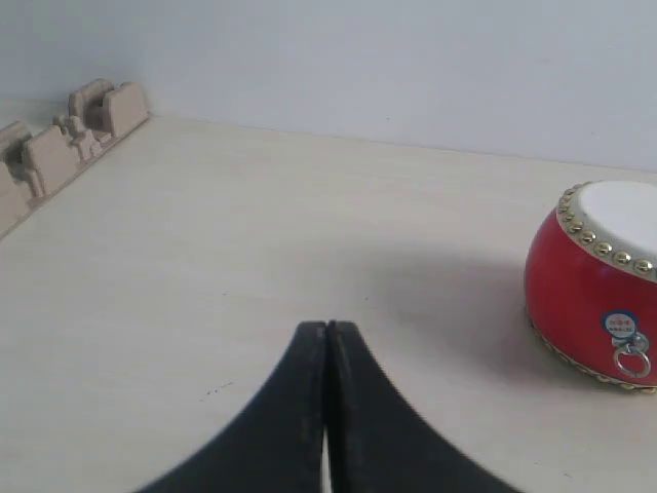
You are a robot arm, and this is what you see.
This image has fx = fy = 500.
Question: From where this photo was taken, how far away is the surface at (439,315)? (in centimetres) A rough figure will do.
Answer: 40 cm.

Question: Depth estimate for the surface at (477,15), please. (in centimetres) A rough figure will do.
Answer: 56 cm.

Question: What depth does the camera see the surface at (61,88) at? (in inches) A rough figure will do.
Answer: 27 in.

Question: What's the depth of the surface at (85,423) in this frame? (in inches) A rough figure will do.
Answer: 12 in.

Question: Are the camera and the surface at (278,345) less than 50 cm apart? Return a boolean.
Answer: True

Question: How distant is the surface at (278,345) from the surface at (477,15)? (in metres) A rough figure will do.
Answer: 0.43 m.

